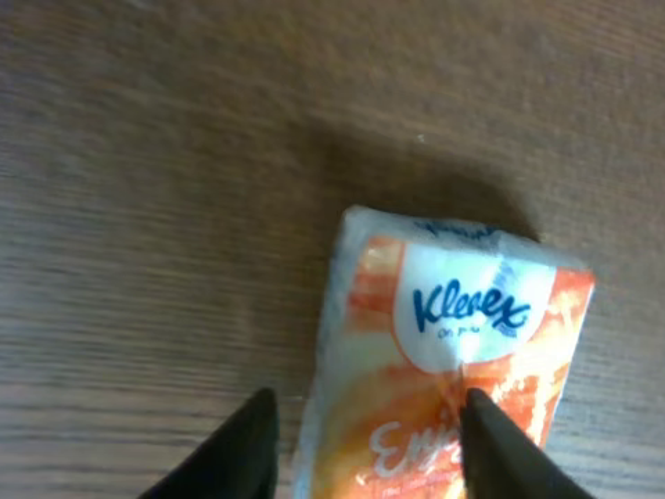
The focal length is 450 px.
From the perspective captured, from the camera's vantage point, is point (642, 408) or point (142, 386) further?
point (642, 408)

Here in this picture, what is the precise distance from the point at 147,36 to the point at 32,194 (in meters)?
0.038

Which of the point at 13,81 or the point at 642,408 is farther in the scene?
the point at 642,408

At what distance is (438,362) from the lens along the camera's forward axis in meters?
0.084

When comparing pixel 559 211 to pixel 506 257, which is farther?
pixel 559 211

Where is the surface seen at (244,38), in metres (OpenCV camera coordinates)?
(-0.017, -0.041, 0.089)

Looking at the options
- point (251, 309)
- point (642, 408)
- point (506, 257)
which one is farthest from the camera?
point (642, 408)

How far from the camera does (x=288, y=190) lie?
0.098m

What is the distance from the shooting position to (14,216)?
0.093 metres

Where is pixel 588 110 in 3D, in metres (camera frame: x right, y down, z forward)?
(0.060, -0.033, 0.101)

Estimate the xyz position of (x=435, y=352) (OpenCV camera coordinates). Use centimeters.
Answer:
(2.0, 1.9, 8.4)

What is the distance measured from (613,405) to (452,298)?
85 millimetres

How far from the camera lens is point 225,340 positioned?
0.347 ft

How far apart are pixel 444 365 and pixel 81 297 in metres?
0.077

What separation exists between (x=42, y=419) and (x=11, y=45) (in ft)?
0.256

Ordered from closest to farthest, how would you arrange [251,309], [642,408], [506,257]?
[506,257] < [251,309] < [642,408]

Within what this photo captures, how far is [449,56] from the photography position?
94 mm

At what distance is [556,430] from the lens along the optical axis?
12.7cm

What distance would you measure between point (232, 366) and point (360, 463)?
0.038 metres

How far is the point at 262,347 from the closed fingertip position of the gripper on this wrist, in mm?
29

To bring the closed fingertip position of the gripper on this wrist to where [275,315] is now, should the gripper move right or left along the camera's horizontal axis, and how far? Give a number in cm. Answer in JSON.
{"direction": "left", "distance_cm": 2.0}

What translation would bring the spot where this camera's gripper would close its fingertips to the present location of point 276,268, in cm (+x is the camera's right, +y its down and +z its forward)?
(-1.9, -3.0, 0.8)

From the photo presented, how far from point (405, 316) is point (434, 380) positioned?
0.57 inches

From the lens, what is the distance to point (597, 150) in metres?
0.104

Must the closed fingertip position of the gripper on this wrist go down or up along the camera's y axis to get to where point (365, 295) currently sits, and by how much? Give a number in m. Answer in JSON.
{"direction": "up", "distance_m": 0.026}

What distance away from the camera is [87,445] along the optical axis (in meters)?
0.108

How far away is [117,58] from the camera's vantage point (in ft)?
0.286
